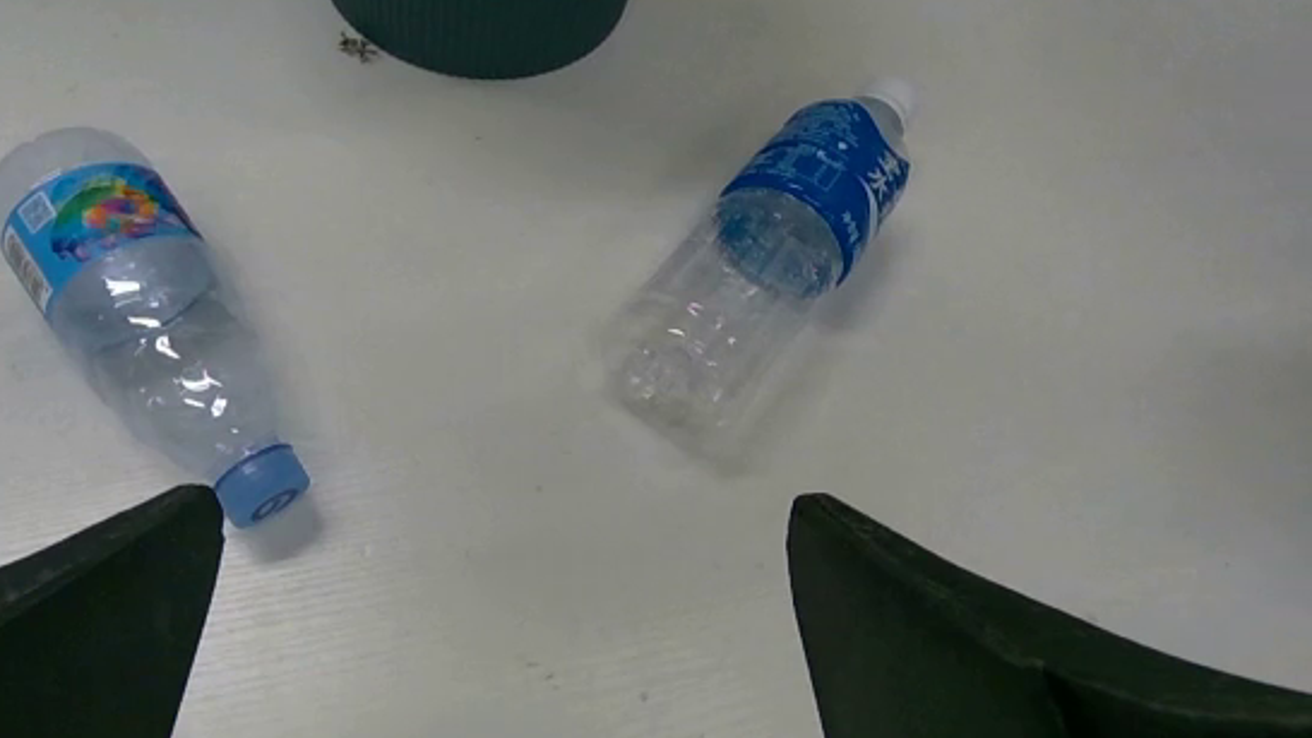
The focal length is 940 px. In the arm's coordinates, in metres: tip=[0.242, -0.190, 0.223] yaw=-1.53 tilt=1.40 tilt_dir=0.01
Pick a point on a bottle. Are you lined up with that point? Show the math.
Bottle: at (106, 256)
Going straight down, the gripper lands at: (419, 736)
Error right in the picture ≈ -0.123 m
Error up in the picture ≈ 0.146 m
Picture right, in the arm's axes = (cos(yaw), sin(yaw)) = (cos(-1.53), sin(-1.53)) = (0.041, -0.999)
Picture up, in the arm's axes = (-sin(yaw), cos(yaw)) = (0.999, 0.041)
Move = error right × picture right + error up × picture up = -0.123 × (0.041, -0.999) + 0.146 × (0.999, 0.041) = (0.141, 0.129) m
Goal = tip + move = (0.242, -0.190) + (0.141, 0.129) = (0.383, -0.061) m
Length of the move = √(0.141² + 0.129²) = 0.191 m
Lined up (within 0.02 m)? 0.191 ≥ 0.02, so no
